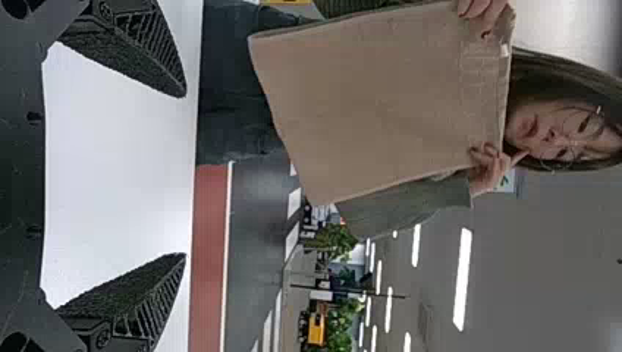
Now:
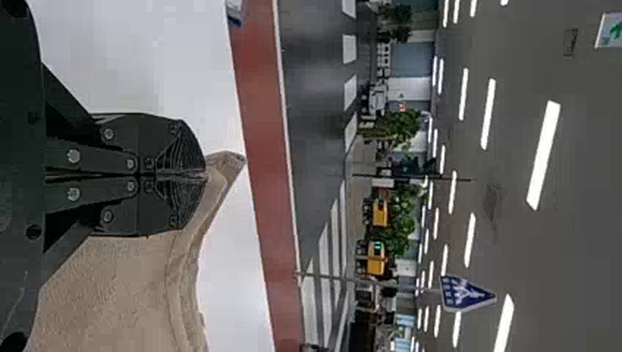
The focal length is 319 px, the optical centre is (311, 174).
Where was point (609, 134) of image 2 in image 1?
[509, 263]
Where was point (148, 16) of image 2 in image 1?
[141, 178]
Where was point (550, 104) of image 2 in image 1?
[465, 232]
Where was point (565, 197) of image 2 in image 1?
[484, 320]
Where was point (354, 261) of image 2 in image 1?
out of view
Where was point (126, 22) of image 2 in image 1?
[127, 184]
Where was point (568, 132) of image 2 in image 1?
[480, 258]
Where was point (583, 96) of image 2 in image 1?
[487, 228]
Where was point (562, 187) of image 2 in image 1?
[481, 309]
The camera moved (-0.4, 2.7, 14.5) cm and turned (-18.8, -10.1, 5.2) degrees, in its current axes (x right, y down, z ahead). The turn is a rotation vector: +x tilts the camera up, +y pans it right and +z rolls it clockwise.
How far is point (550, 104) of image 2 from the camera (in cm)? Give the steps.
Match in image 1: (465, 232)
Lens distortion: small
Corrected for the turn = (465, 232) rotated by (18.8, 10.1, -5.2) degrees = (543, 108)
Shift in x = 543 − 550 = -7 px, too small to triangulate
Estimated depth ≈ 343.5 cm
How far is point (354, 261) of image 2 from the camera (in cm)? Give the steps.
Match in image 1: out of view, so can't triangulate
Estimated depth ≈ 824.7 cm
